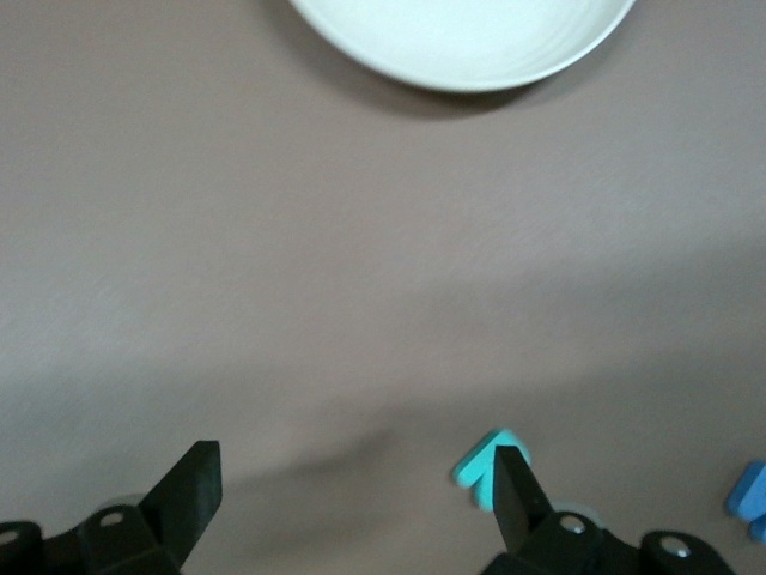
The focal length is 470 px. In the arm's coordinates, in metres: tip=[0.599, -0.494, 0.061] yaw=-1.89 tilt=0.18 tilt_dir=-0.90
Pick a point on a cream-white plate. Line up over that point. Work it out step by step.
Cream-white plate: at (439, 44)
Spot straight below the gripper: (353, 426)
Gap right in the picture: about 0.047 m
Gap up in the picture: about 0.195 m
Picture right, in the arm's axes = (cos(yaw), sin(yaw)) = (cos(-1.89), sin(-1.89)) = (-0.314, -0.949)
Picture up, in the arm's axes = (-sin(yaw), cos(yaw)) = (0.949, -0.314)
Move = gap right * picture right + gap up * picture up = 0.047 * (-0.314, -0.949) + 0.195 * (0.949, -0.314) = (0.170, -0.106) m
Target = tip + move = (0.599, -0.494) + (0.170, -0.106) = (0.769, -0.600) m
Distance to move = sqrt(0.170^2 + (-0.106)^2) = 0.200 m
Lined up to begin with (within 0.02 m)? 0.200 >= 0.02, so no
